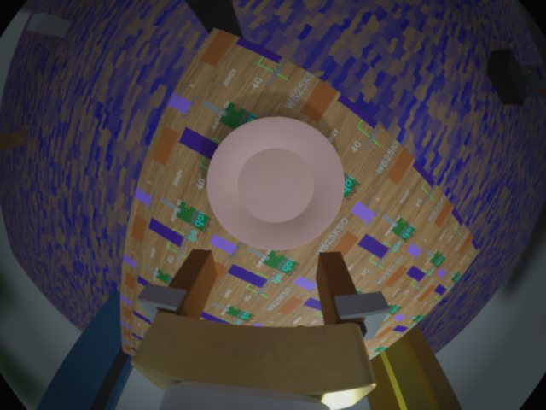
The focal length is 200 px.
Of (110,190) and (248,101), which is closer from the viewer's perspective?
(248,101)

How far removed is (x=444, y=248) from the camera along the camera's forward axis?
332mm

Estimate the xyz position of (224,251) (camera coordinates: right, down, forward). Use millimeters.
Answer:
(-82, 79, 324)

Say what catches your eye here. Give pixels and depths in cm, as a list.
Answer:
- plate (275,183): 28.1 cm

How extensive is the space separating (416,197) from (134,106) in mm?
1379

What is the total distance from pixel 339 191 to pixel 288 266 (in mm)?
156

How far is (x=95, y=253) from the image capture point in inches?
49.95

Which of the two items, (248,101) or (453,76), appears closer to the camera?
(248,101)

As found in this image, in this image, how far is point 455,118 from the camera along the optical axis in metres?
0.887

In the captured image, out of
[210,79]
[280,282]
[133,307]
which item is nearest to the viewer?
[210,79]

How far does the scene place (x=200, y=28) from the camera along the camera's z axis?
0.752 meters

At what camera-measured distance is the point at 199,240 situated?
31.8 cm

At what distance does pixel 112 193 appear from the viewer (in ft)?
3.544

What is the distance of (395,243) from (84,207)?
196.1cm

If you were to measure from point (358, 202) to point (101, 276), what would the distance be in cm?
225.1

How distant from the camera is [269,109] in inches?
9.82

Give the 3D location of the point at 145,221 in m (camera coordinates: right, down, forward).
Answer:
(-0.230, 0.030, 0.307)

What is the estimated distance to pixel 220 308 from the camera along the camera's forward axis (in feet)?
1.234
